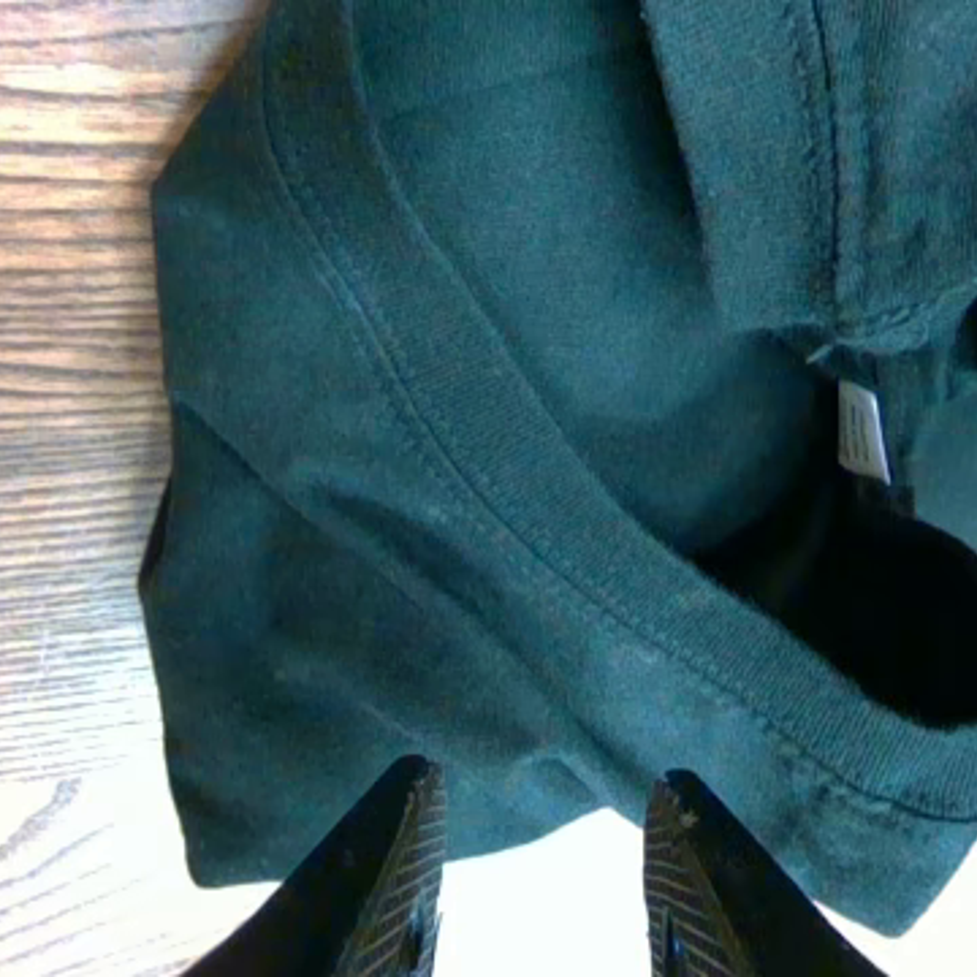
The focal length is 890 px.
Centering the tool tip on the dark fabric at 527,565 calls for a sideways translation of 0.4 cm left.
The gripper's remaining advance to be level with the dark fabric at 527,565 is 6.5 cm.
